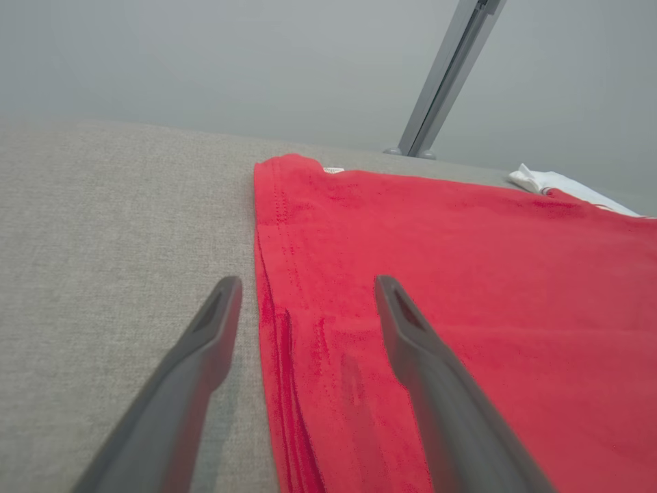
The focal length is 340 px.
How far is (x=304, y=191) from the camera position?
20.7 centimetres

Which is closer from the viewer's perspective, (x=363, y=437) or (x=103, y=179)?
(x=363, y=437)

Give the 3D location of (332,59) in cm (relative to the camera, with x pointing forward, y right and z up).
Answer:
(49.3, 0.5, 26.8)

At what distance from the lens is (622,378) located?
157 millimetres

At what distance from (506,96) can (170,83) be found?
53.8 centimetres

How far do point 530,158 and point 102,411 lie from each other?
2.553 ft

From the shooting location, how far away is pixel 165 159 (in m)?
0.219

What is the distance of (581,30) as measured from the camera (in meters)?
0.527

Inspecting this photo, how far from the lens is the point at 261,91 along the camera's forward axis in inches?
19.88

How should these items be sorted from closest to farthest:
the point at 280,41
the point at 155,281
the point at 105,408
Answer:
the point at 105,408
the point at 155,281
the point at 280,41

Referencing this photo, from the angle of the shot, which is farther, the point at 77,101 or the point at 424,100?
the point at 424,100

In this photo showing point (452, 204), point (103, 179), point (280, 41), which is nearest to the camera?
point (103, 179)

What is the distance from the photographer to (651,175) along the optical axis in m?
0.759

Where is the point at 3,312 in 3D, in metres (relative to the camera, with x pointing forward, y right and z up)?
(0.120, -0.126, -0.025)

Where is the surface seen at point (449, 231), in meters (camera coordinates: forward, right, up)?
(0.221, 0.078, 0.009)

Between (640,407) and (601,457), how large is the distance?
4.0cm

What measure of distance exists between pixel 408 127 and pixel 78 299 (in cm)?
56.7

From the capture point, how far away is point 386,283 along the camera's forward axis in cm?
9.9

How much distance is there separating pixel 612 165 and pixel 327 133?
0.624 metres

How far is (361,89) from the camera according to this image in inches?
20.86

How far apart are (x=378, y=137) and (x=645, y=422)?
1.719 ft

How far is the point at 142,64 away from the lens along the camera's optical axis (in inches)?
17.71

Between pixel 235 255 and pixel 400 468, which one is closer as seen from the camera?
pixel 400 468
